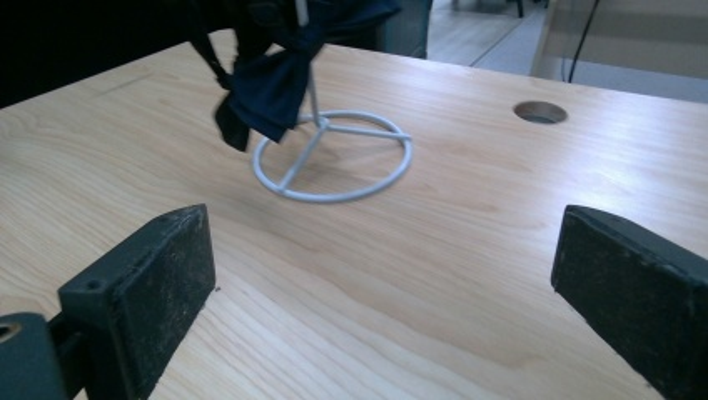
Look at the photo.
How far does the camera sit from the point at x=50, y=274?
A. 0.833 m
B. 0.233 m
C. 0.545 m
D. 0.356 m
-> B
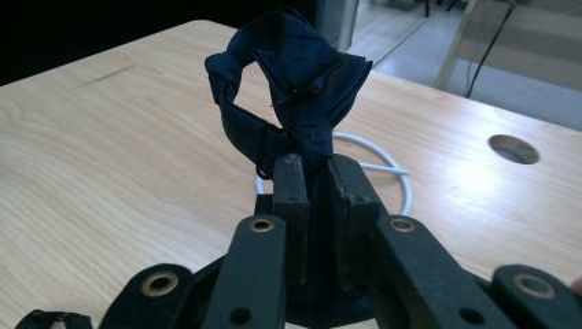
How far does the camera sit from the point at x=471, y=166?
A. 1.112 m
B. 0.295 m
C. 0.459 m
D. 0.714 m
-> B
